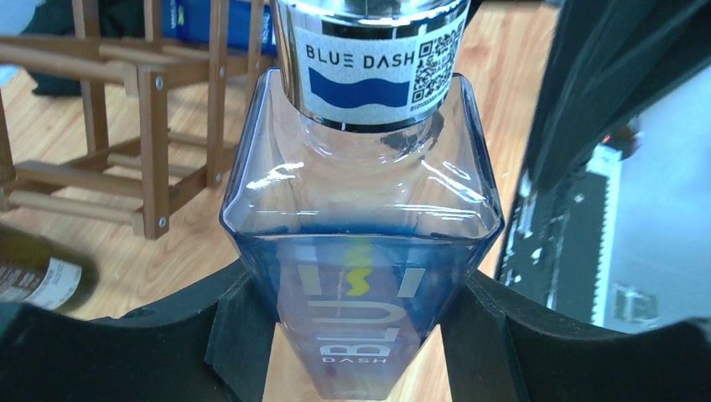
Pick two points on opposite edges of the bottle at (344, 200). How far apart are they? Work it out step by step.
Actual size ≈ 6.0 cm
Edge pixels: (224, 200), (498, 200)
Size in pixels = 498 - 224 = 274 px
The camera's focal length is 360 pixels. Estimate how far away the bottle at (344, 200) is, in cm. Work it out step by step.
Depth = focal length * actual size / size in pixels = 360 * 6.0 / 274 = 7.9 cm
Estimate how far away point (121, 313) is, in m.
0.396
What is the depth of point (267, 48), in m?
0.454
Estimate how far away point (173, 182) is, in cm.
34.8
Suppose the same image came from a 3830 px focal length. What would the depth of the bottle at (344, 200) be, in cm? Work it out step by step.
Depth = focal length * actual size / size in pixels = 3830 * 6.0 / 274 = 83.9 cm
